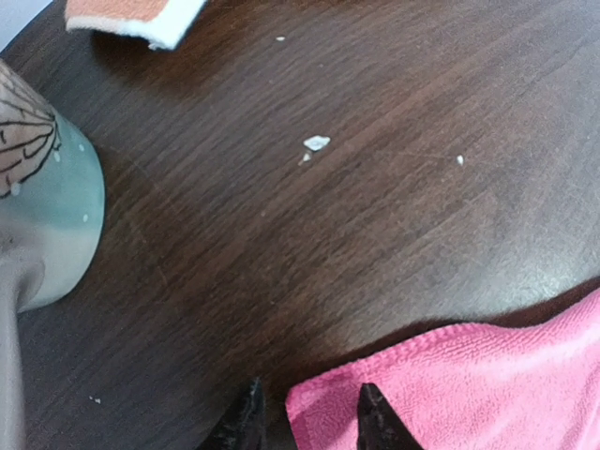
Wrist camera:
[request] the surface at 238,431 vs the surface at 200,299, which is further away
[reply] the surface at 200,299
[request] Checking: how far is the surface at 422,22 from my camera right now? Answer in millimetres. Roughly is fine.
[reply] 114 mm
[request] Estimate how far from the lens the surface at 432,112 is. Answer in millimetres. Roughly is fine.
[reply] 110 mm
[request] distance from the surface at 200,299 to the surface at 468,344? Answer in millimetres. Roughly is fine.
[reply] 94 mm
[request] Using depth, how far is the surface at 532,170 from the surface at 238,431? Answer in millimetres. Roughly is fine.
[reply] 144 mm
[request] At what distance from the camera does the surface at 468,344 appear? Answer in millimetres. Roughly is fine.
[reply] 97 mm
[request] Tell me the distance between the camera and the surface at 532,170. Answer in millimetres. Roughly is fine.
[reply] 111 mm
